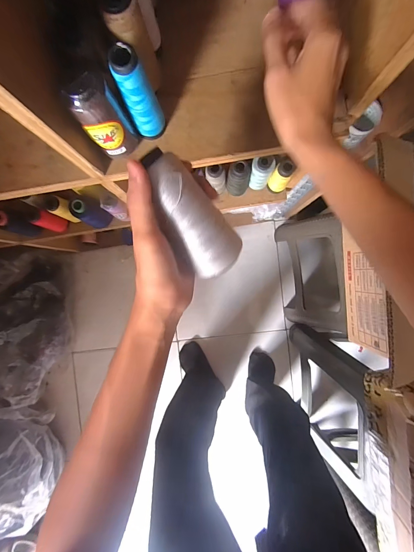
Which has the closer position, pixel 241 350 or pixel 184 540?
pixel 184 540

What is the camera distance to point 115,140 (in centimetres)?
31.0

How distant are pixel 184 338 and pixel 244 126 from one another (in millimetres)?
792

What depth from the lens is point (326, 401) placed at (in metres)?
1.023

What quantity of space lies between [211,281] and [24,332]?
2.011ft

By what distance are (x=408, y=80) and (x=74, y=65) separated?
15.69 inches

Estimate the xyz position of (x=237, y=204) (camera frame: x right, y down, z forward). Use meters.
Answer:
(0.074, -0.171, 0.668)

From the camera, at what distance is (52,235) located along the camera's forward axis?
69.2 centimetres

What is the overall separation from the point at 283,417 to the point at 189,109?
0.590 metres

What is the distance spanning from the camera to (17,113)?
21.5 cm

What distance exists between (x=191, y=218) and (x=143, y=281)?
2.51 inches

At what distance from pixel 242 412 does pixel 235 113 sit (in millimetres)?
891

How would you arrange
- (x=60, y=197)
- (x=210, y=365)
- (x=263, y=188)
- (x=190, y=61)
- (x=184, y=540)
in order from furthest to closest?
(x=210, y=365), (x=263, y=188), (x=60, y=197), (x=184, y=540), (x=190, y=61)

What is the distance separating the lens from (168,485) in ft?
1.682

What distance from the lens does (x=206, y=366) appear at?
1.007 m

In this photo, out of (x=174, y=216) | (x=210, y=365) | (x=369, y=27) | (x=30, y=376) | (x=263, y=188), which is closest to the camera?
(x=174, y=216)

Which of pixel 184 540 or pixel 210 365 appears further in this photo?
pixel 210 365

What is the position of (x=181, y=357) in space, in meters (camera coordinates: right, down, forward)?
(-0.091, 0.294, 1.003)

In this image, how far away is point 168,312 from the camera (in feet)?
0.780

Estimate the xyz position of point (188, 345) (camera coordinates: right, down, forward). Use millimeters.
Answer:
(-67, 252, 1009)

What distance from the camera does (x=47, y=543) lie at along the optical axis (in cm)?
21.5

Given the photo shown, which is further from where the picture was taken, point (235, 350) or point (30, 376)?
point (235, 350)

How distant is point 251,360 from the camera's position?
3.245 feet
